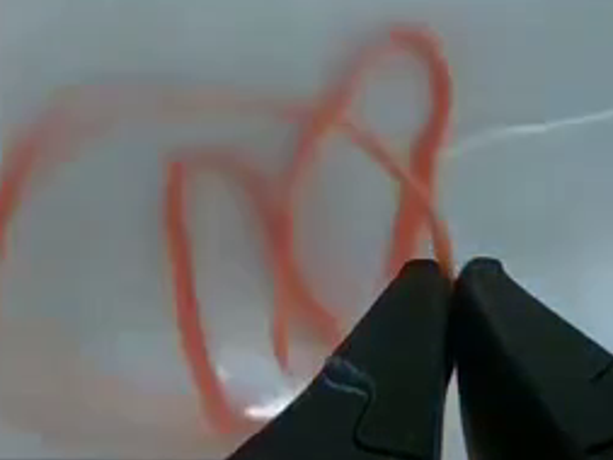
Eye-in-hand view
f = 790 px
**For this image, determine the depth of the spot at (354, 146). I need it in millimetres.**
Roughly 172mm.

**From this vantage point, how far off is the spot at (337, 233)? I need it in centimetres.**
Around 17.4cm.

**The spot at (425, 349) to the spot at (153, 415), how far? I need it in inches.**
That's roughly 4.5in.

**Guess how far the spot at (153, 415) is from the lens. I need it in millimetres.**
180mm, roughly.

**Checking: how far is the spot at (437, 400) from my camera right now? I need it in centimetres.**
About 6.9cm.

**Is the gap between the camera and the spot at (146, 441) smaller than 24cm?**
Yes

